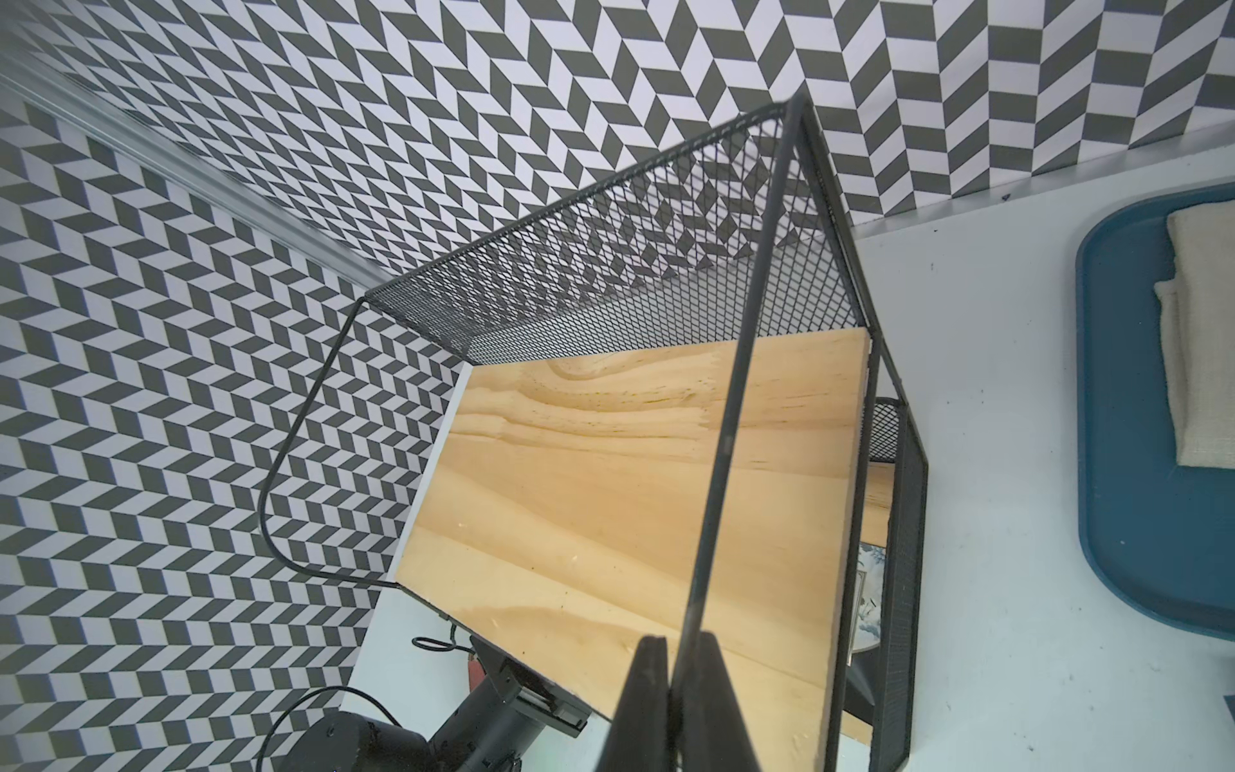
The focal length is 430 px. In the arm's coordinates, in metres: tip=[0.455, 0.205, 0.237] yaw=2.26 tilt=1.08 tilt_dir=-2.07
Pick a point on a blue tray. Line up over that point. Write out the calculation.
Blue tray: pixel (1138, 526)
Going straight down, the gripper lands at: (745, 650)
Offset right in the picture: about 0.143 m
Offset up in the picture: about 0.054 m
Picture right, in the arm's axes = (cos(yaw), sin(yaw)) = (cos(2.26), sin(2.26)) = (-0.636, 0.772)
Picture up, in the arm's axes = (-sin(yaw), cos(yaw)) = (-0.772, -0.636)
Move = offset right * picture right + offset up * picture up = 0.143 * (-0.636, 0.772) + 0.054 * (-0.772, -0.636) = (-0.133, 0.076) m
Goal = tip + move = (0.455, 0.205) + (-0.133, 0.076) = (0.322, 0.281) m
Distance to move = sqrt((-0.133)^2 + 0.076^2) = 0.153 m
Lined up already (within 0.02 m)? 0.153 >= 0.02, so no
